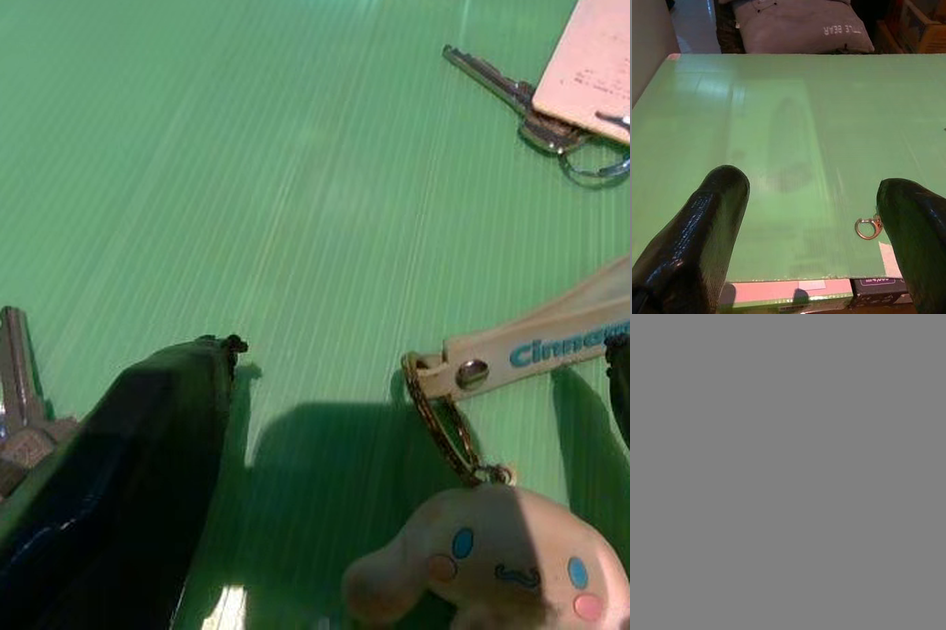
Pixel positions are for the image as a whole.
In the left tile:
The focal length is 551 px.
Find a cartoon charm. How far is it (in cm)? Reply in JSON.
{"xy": [484, 570], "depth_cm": 8.3}
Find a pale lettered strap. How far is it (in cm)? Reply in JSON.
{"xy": [581, 324], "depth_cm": 11.4}
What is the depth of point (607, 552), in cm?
8.6
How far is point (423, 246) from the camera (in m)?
0.13
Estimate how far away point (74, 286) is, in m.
0.12
